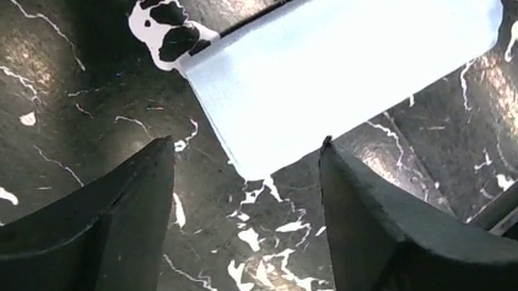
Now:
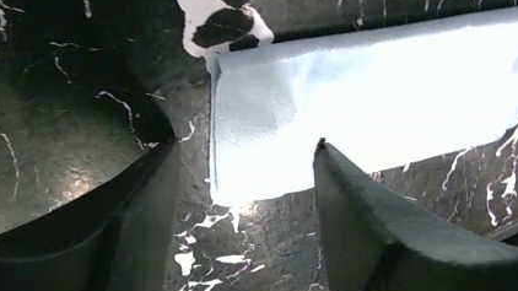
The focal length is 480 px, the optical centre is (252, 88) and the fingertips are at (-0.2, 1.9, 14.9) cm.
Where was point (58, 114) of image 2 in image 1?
[95, 143]
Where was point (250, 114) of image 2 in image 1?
[232, 99]
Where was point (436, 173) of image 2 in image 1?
[449, 97]
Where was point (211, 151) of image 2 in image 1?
[219, 137]
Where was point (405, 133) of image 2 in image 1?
[385, 70]
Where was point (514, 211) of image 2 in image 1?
out of view
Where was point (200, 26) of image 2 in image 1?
[160, 47]
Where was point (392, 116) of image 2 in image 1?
[360, 60]
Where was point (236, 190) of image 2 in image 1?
[258, 164]
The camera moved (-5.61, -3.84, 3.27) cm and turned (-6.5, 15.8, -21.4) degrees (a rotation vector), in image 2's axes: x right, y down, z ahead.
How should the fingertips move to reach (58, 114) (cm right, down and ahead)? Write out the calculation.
Same point in image 1: (95, 143)
Lens distortion: small
Corrected for the turn = (95, 143) rotated by (6.5, -15.8, 21.4) degrees = (-68, -4)
Disparity in x = -68 - 58 = -126 px
Pixels from centre = -68 - 252 = -320 px
Depth = (focal length * move right - pixels from centre * move ahead) / disparity = (480 * (-5.61) - (-320) * 3.27) / (-126) = (-2692.8 - (-1046.4)) / (-126) = -1646.4 / (-126) = 13.1 cm
Right of the camera = (x - centre x) * depth / focal length = (58 - 252) * 13.1 / 480 = -5.3 cm
Down from the camera = (y - centre y) * depth / focal length = (114 - 88) * 13.1 / 480 = 0.7 cm
Offset = (right, down, depth) - fingertips = (-5.3, 0.7, 13.1) - (-0.2, 1.9, 14.9) = (-5.1, -1.2, -1.8) cm
Would the fingertips close on that exact spot? no
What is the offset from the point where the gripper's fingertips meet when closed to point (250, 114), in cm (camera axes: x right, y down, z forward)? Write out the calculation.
Same point in image 1: (232, 99)
Lens distortion: small
Corrected for the turn = (232, 99) rotated by (6.5, -15.8, 21.4) degrees = (105, 10)
Disparity in x = 105 - 250 = -145 px
Pixels from centre = 105 - 252 = -147 px
Depth = (focal length * move right - pixels from centre * move ahead) / disparity = (480 * (-5.61) - (-147) * 3.27) / (-145) = (-2692.8 - (-480.69)) / (-145) = -2212.11 / (-145) = 15.3 cm
Right of the camera = (x - centre x) * depth / focal length = (250 - 252) * 15.3 / 480 = -0.1 cm
Down from the camera = (y - centre y) * depth / focal length = (114 - 88) * 15.3 / 480 = 0.8 cm
Offset = (right, down, depth) - fingertips = (-0.1, 0.8, 15.3) - (-0.2, 1.9, 14.9) = (0.1, -1.1, 0.4) cm
Would the fingertips close on that exact spot? maybe
